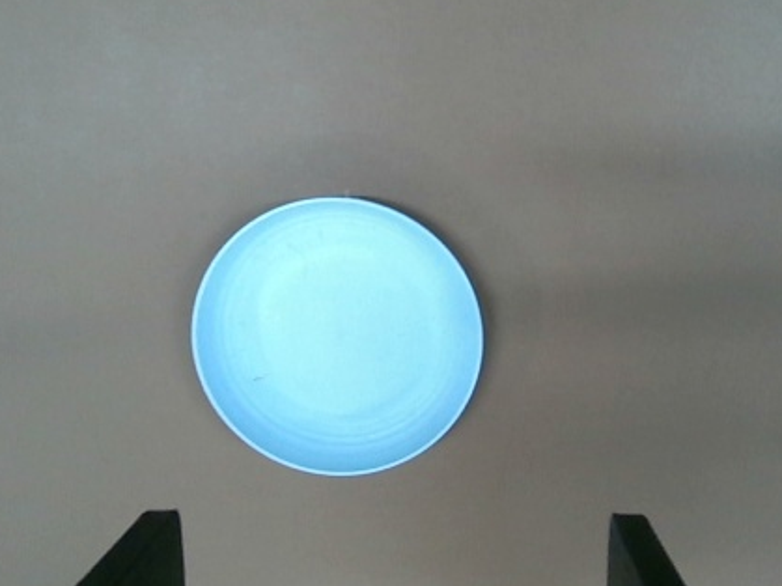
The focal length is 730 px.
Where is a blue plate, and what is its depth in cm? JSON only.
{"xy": [336, 334], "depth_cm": 51.9}
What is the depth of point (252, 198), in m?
0.502
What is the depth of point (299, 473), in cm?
54.9
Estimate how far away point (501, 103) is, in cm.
48.8
